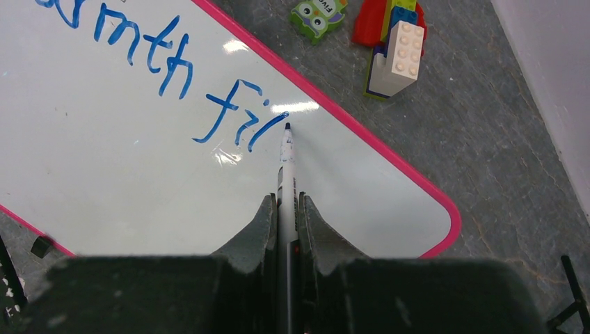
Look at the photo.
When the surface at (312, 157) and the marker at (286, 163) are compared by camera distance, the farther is the surface at (312, 157).
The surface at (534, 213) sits 0.436 m from the camera.
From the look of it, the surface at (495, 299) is 0.030 m from the camera.
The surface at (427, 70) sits 0.421 m from the camera.
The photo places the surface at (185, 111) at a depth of 0.196 m.
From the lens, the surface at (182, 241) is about 0.248 m away.
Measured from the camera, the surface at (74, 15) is 0.184 m away.
